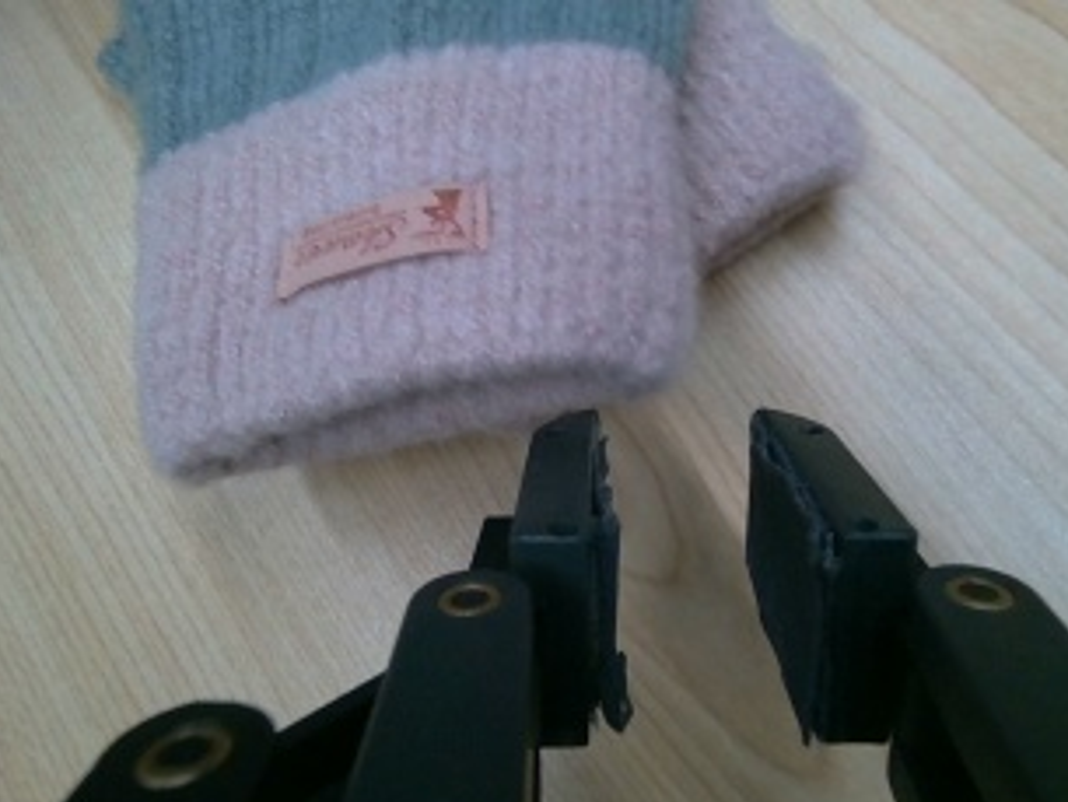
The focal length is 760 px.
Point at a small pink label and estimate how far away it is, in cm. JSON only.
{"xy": [418, 222], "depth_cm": 10.4}
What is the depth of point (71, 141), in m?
0.150
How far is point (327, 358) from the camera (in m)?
0.101
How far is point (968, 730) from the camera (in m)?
0.057
